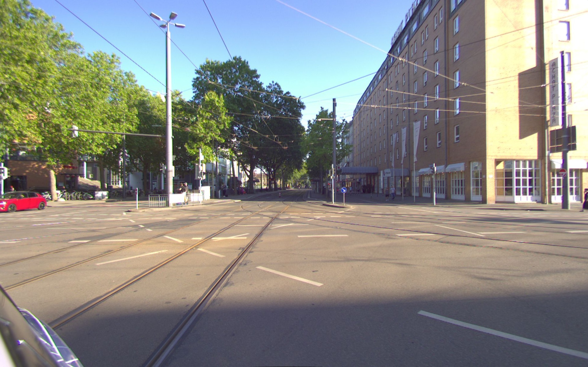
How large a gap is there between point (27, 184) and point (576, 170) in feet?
267

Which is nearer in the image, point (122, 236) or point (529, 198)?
point (122, 236)

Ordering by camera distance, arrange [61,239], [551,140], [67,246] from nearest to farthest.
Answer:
1. [67,246]
2. [61,239]
3. [551,140]

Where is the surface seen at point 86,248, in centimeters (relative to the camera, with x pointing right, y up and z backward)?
(-525, -165, -791)

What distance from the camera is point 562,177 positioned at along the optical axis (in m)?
27.2

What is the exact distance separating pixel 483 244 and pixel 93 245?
1036 centimetres

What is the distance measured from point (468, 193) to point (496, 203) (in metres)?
2.50

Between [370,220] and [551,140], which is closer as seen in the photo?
[370,220]

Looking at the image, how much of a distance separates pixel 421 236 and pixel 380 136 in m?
55.1

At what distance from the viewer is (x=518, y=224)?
1217cm

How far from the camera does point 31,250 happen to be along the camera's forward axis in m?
7.53

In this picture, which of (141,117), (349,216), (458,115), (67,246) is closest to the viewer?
(67,246)

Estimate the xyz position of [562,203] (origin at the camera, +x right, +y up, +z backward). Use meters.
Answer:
(24.06, -1.80, -26.92)

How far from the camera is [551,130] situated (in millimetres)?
26942

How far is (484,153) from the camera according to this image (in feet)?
87.6

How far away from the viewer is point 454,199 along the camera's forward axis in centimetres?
3251

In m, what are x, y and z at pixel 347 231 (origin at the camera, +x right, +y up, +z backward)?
(1.99, -1.64, -10.45)

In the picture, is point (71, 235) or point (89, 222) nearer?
point (71, 235)

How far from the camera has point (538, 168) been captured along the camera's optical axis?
2739cm

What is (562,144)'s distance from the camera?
23.5 meters

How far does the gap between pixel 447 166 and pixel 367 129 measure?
43.3 m

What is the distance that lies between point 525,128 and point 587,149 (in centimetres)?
607

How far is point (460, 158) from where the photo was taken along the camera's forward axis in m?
30.9
